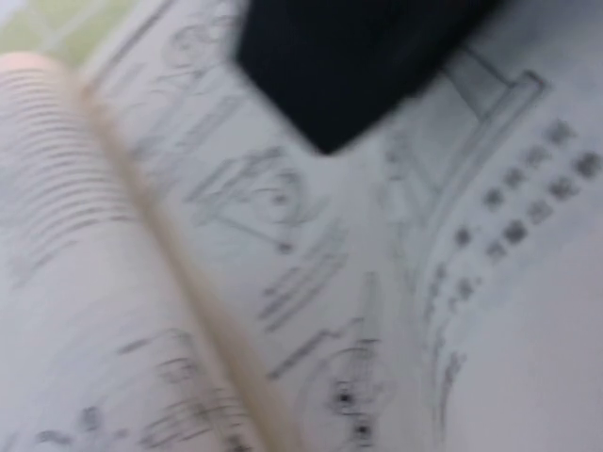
From the camera, the point at <29, 129> is more distant than the point at <385, 14> by sixteen centimetres.
The z-distance from the camera to the point at <70, 242> is twenty-two centimetres.
Taking depth into account, the point at <385, 14> and the point at <29, 129> are twenty-one centimetres apart.
Measured from the camera, the point at <75, 237> is twenty-two centimetres away.
